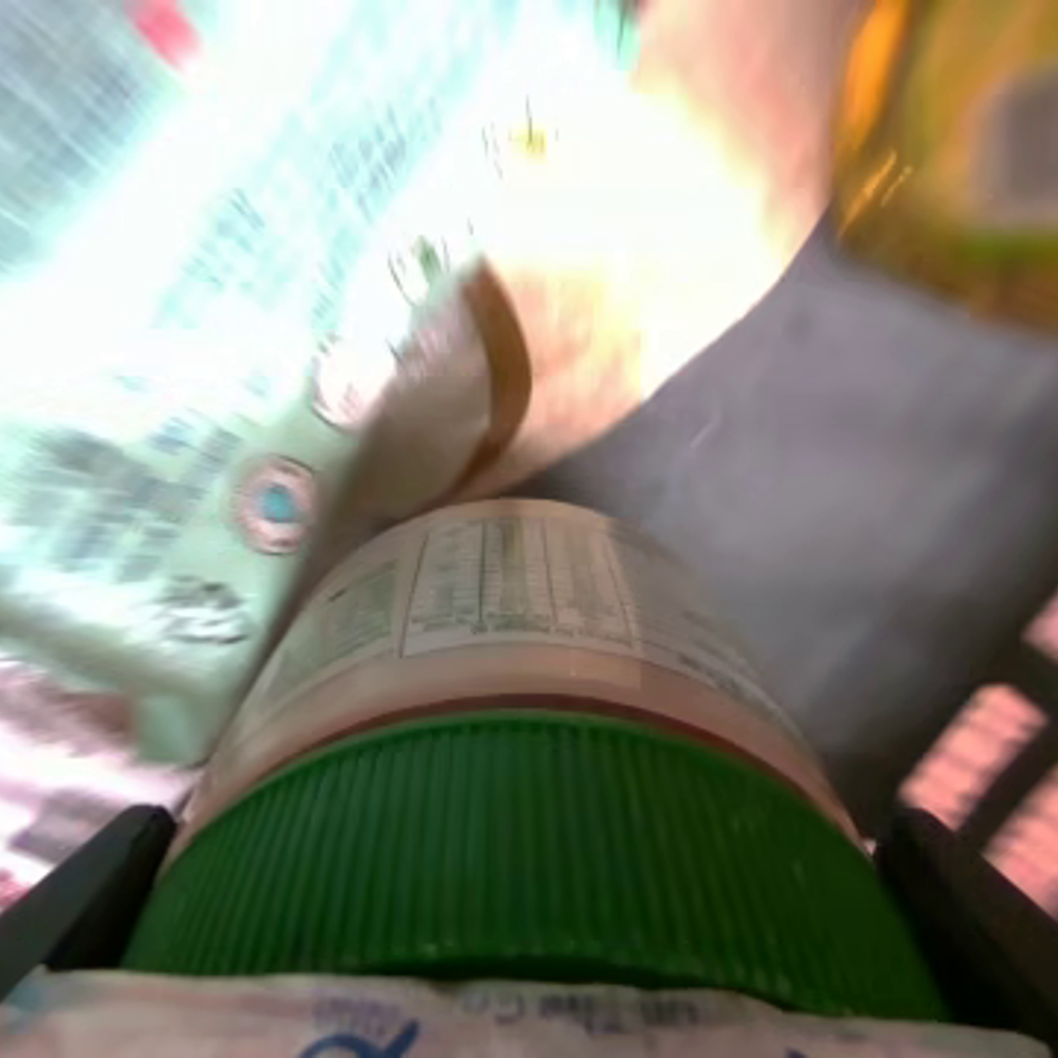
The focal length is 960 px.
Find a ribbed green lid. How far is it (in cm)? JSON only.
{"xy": [521, 847], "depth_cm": 6.2}
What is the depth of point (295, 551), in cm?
12.9
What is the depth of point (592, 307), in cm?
15.6
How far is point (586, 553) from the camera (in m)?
0.102
